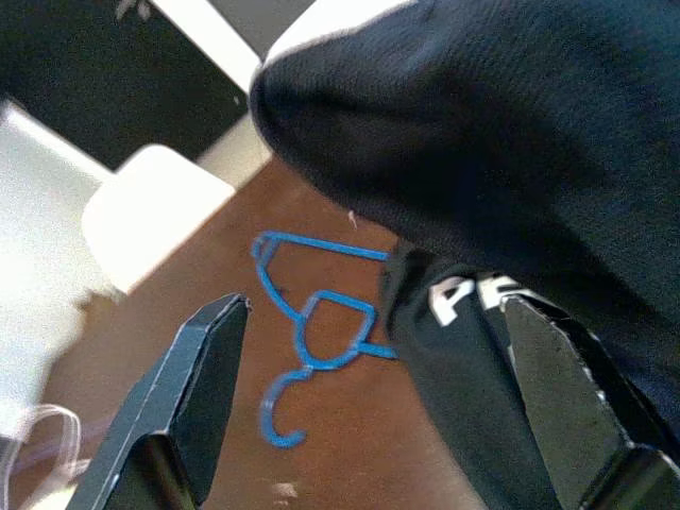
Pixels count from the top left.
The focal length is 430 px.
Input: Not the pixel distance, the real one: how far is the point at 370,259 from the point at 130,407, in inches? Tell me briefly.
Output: From the point at 370,259 to the point at 130,407 it is 12.7 in.
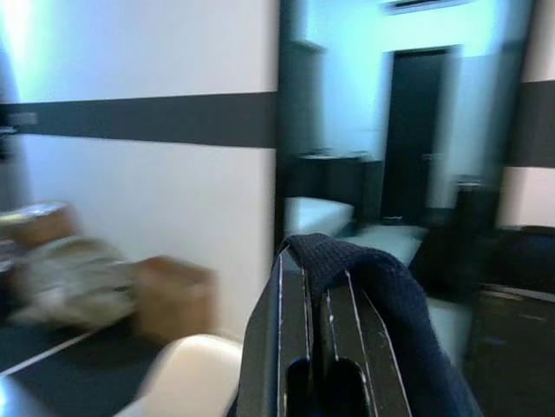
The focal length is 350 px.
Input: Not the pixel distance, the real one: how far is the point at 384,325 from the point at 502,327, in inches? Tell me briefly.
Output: From the point at 384,325 to the point at 502,327 it is 39.8 in.
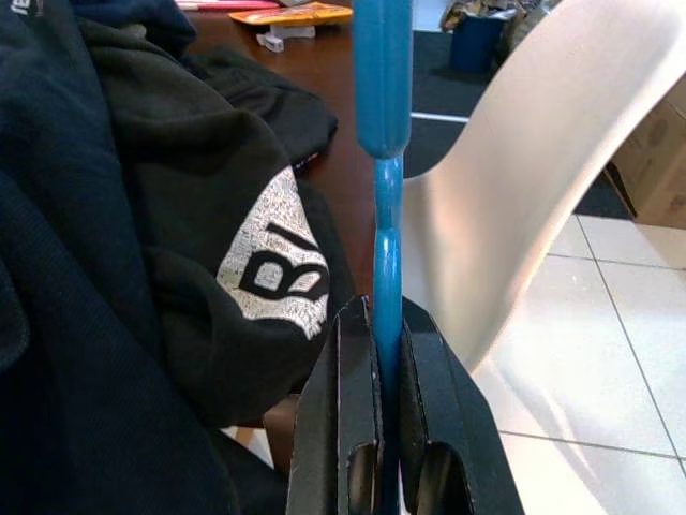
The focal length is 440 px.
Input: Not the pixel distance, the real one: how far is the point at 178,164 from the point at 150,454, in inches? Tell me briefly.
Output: From the point at 178,164 to the point at 150,454 it is 5.3 in.
